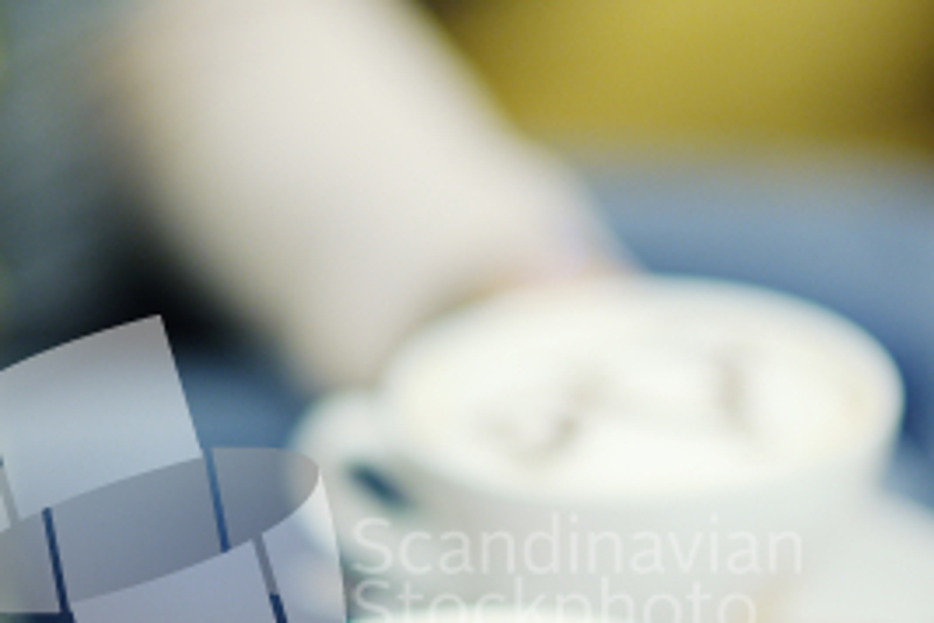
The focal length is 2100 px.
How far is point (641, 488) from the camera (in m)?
0.46
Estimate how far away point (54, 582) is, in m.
0.34
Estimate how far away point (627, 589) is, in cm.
45.9
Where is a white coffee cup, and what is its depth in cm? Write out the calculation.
Position in the image: (624, 467)
Opposite edges: (330, 488), (897, 418)
Apparent span = √((897 - 330)² + (488 - 418)²) = 571 px
True span ≈ 13.3 cm
Depth = focal length × true span / apparent span = 2100 × 13.3 / 571 = 48.9 cm
